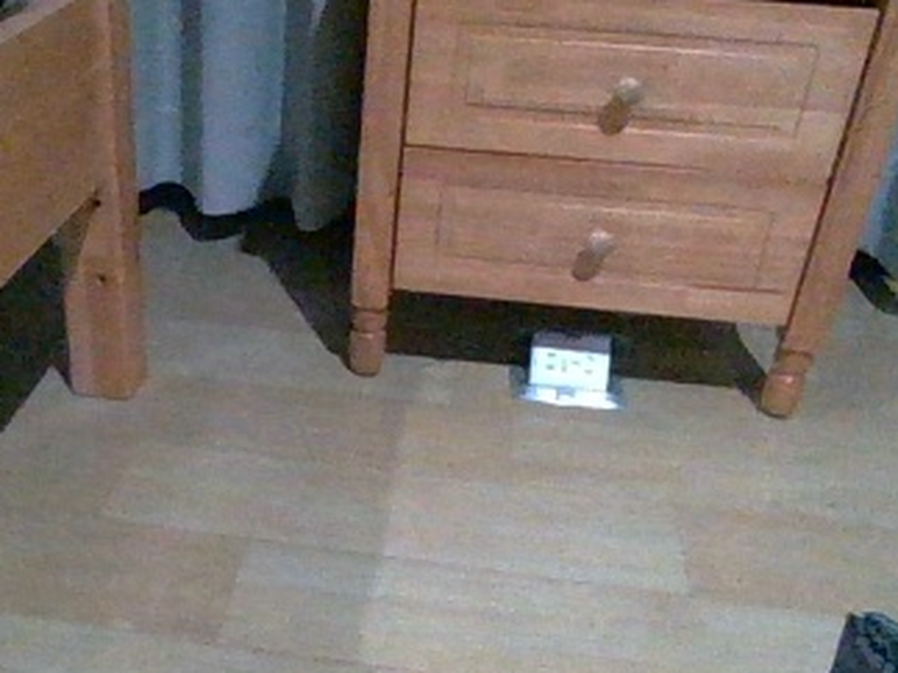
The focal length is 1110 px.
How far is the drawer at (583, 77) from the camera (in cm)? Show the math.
True size ~ 36.5 cm
Edges: (413, 65), (851, 96)
Size in pixels = sqrt((851 - 413)**2 + (96 - 65)**2) = 439 px
Distance from the camera = focal length * true size / size in pixels = 1110 * 36.5 / 439 = 92.3 cm
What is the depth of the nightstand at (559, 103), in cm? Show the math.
True size ~ 44.3 cm
Edges: (368, 84), (894, 137)
Size in pixels = sqrt((894 - 368)**2 + (137 - 84)**2) = 529 px
Distance from the camera = focal length * true size / size in pixels = 1110 * 44.3 / 529 = 93.0 cm
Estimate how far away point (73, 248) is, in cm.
100.1
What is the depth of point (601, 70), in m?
0.938
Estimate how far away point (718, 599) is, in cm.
87.6
